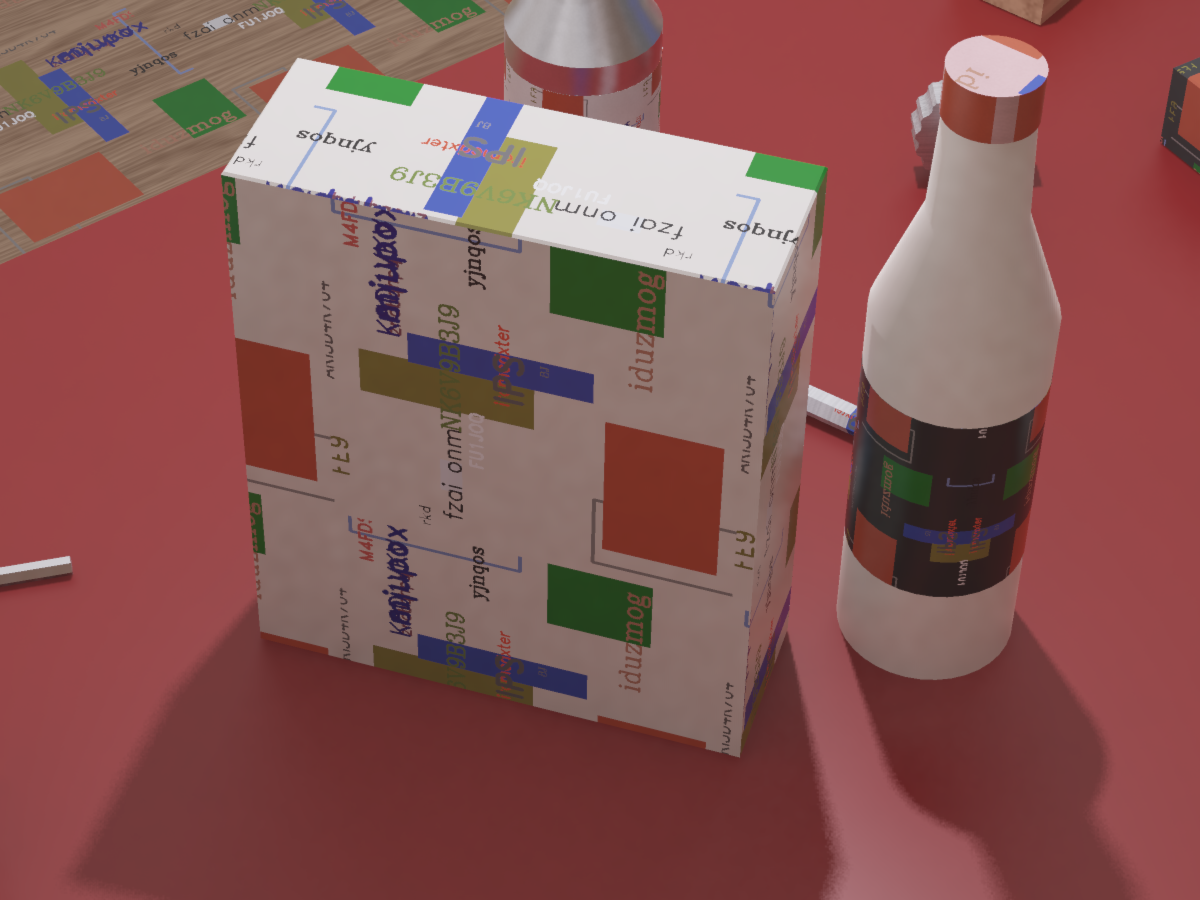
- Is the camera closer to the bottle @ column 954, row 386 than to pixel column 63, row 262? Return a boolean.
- true
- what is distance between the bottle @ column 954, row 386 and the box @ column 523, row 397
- 13.2 cm
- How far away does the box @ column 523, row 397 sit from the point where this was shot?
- 91.7 cm
